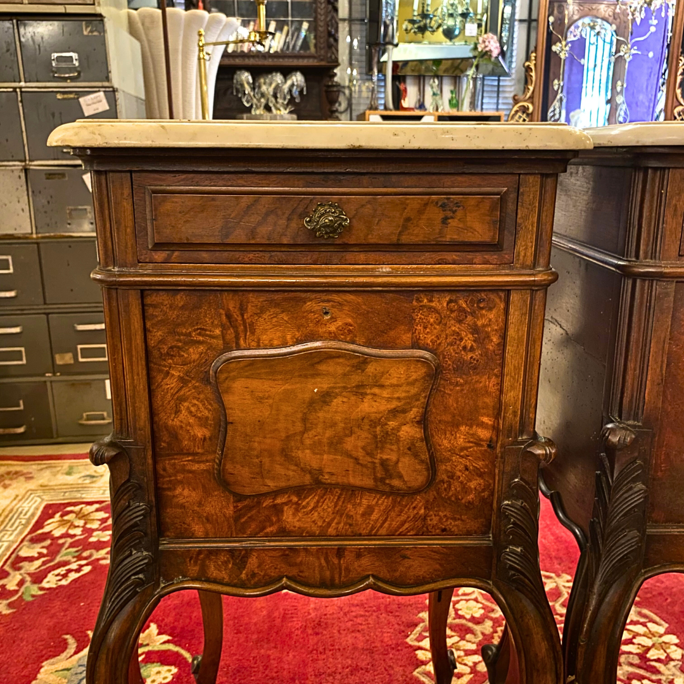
- Give the 3D distance separating the drawer front at pixel (325,217) and the carved acanthus leaf detail at pixel (521,541).
- 33.6cm.
- Is the carved acanthus leaf detail at pixel (521,541) in excess of 50cm from the lens?
- Yep.
- Please compute the straight-line distance between the shaped carved panel at pixel (324,418) and the spot at (388,244).
- 16.1cm.
- Give the depth of the shaped carved panel at pixel (324,418) relative to the camera.
- 89.1cm.
- Estimate the distance that separates the white marble top at pixel (322,135) and the spot at (250,220).
- 9.4cm.
- Please compute the straight-line distance between the spot at (353,266) and the spot at (416,582).
- 29.5cm.
